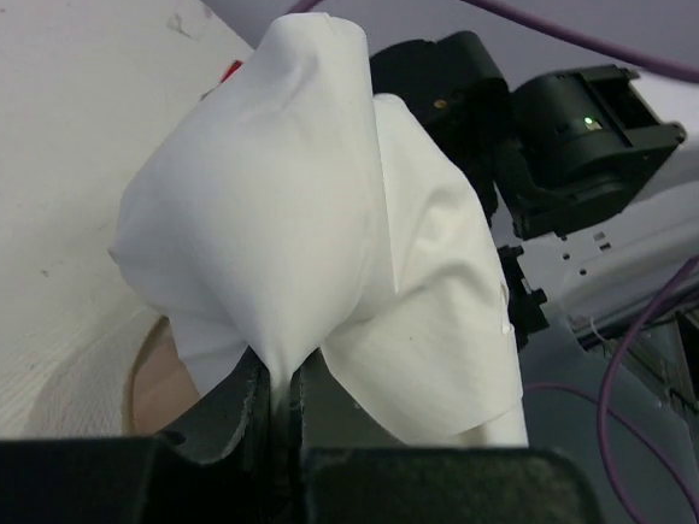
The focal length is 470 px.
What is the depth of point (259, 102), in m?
0.126
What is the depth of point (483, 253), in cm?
14.8
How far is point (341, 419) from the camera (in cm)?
8.1
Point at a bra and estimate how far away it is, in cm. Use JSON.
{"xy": [289, 208], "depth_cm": 11.8}
